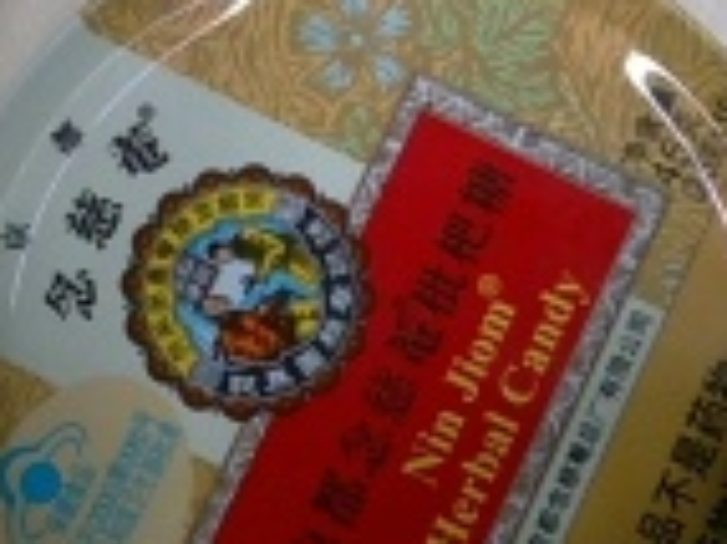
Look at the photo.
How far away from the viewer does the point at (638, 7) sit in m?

0.080 meters

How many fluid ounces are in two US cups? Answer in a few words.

16 fluid ounces

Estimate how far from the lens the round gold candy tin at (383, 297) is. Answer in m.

0.079 meters

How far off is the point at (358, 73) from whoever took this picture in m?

0.078 meters

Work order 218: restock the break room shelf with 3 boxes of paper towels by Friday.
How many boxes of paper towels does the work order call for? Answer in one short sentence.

The work order calls for 3 boxes of paper towels.

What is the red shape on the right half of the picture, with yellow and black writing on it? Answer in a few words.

A red label panel

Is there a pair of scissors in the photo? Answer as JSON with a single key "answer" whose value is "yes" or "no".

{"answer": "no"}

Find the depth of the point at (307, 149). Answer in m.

0.078 meters

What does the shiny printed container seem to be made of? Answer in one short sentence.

It seems to be made of thin metal with a glossy printed surface.

